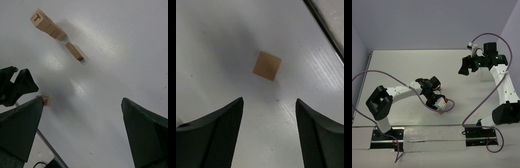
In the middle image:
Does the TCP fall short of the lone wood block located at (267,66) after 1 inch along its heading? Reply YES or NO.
YES

